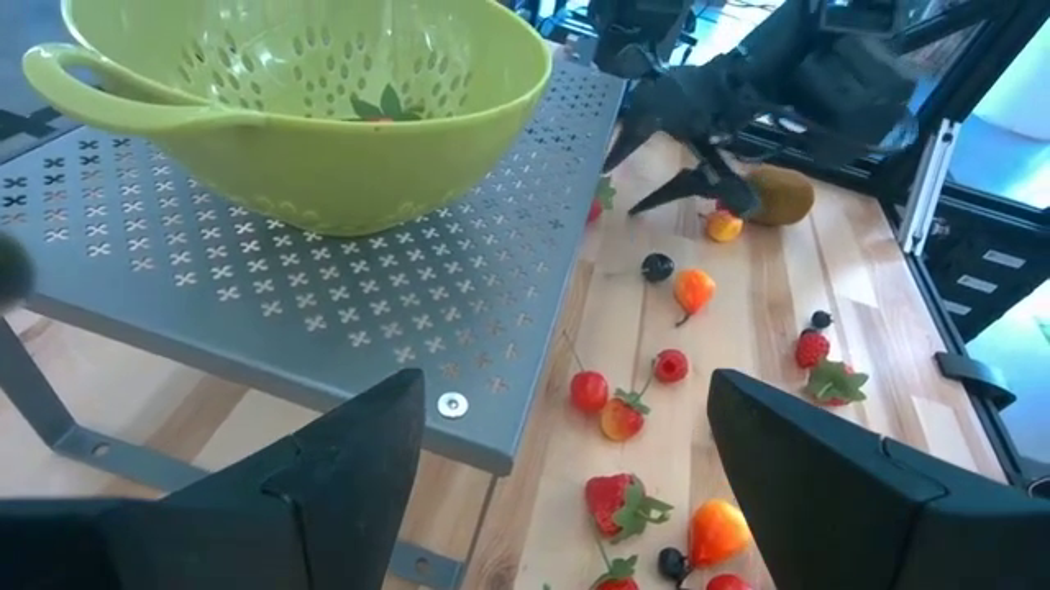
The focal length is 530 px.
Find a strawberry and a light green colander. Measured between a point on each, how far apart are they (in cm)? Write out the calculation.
Strawberry: at (620, 508), depth: about 28.1 cm
Light green colander: at (250, 84), depth: about 21.8 cm
Offset across the image: about 25.9 cm
Depth offset = 28.1 - 21.8 = 6.3 cm
Straight-line distance = sqrt(offset across the image^2 + depth offset^2) = sqrt(25.9^2 + 6.3^2) = 26.7 cm
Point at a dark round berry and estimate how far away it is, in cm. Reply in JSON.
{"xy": [658, 264], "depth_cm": 44.2}
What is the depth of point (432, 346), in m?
0.163
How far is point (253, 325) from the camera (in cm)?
15.6
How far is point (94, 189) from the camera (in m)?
0.183
